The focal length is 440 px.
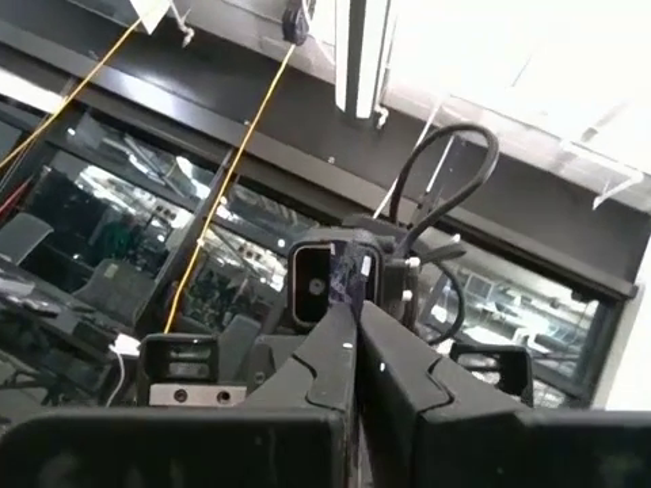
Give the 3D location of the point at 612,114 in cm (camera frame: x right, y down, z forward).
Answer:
(167.6, -75.8, 260.2)

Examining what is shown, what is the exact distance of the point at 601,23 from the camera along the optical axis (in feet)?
7.14

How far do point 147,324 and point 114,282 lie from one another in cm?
38.7

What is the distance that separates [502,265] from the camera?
3.36 m

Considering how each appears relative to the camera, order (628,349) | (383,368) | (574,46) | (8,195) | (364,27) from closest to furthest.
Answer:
(383,368) → (364,27) → (574,46) → (628,349) → (8,195)

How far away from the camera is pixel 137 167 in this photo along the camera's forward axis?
3383 mm

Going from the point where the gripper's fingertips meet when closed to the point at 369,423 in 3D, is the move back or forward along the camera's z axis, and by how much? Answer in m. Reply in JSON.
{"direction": "back", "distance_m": 0.022}

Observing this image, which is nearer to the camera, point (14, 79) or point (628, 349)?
point (628, 349)

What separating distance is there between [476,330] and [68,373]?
9.598 feet

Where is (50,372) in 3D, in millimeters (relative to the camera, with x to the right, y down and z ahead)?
(-1860, 868, 2888)

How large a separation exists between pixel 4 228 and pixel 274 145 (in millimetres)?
2017

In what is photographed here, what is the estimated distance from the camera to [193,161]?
3.40m

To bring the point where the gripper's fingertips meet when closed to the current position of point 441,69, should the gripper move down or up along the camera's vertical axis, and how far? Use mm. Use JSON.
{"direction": "up", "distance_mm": 1153}

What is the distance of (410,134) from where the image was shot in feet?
11.15

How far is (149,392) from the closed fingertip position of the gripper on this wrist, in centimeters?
13.9

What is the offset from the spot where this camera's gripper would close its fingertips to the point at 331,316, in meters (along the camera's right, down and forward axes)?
(-0.006, -0.004, -0.012)

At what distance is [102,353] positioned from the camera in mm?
1705

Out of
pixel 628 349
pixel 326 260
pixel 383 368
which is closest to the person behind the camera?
pixel 383 368

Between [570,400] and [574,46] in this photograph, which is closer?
[574,46]

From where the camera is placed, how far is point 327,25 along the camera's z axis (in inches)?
116.53

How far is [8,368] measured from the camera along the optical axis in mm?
2849

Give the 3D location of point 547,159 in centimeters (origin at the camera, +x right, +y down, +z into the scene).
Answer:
(158.4, -60.6, 318.0)

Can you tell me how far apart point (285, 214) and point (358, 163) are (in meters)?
0.69

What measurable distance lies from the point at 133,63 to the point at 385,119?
2070mm

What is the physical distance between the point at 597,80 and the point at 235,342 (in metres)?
2.67

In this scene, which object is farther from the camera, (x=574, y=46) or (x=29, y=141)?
(x=29, y=141)

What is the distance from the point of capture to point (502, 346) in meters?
0.21
